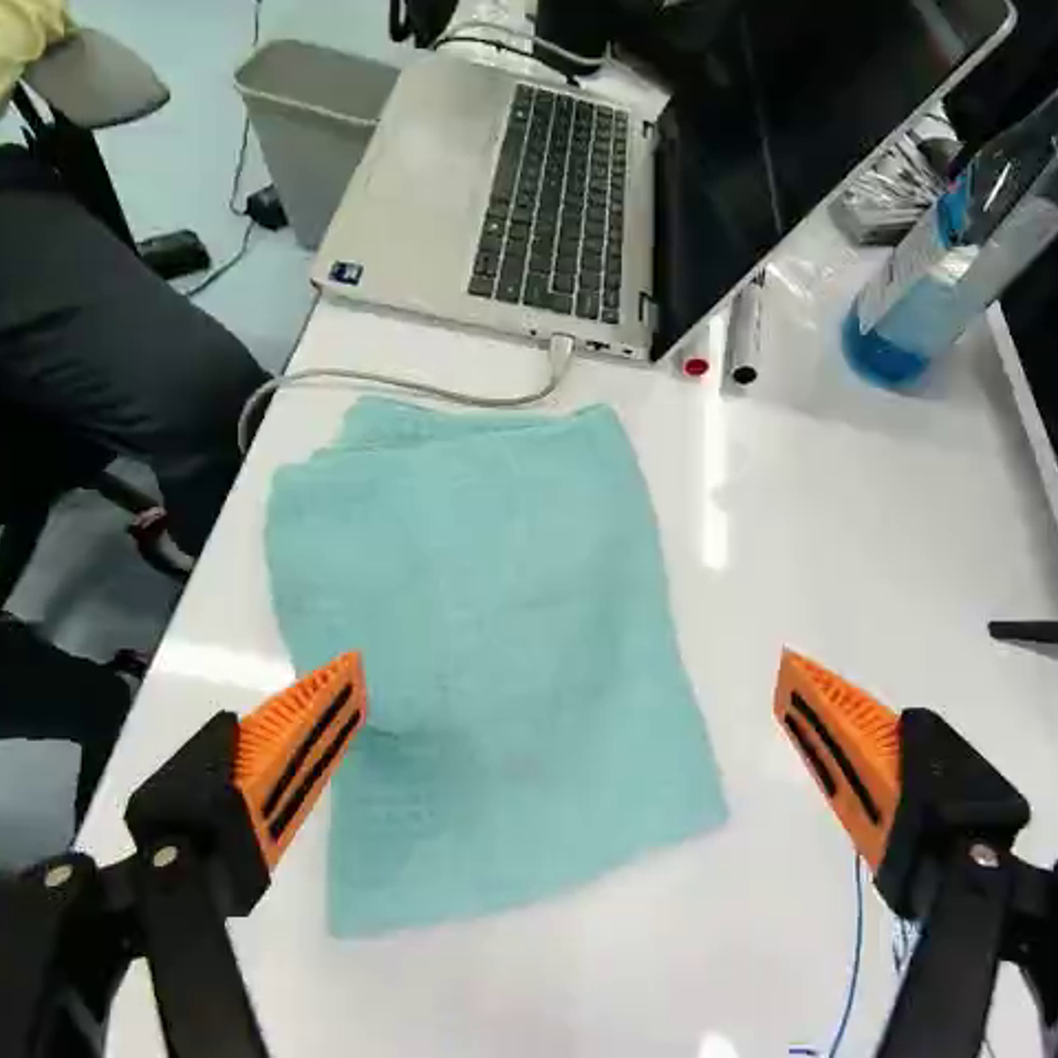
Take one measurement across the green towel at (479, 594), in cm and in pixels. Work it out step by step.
Actual span: about 24.7 cm
Endpoints: (447, 413), (534, 900)
Span in the image = sqrt((534 - 447)^2 + (900 - 413)^2) = 495 px
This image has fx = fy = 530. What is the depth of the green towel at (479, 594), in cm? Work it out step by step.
Distance = focal length * actual span / span in the image = 530 * 24.7 / 495 = 26.4 cm
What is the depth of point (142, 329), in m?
0.468
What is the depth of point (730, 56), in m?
0.390
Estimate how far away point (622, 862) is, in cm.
23.0
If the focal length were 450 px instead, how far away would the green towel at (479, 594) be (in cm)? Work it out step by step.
Distance = focal length * actual span / span in the image = 450 * 24.7 / 495 = 22.5 cm
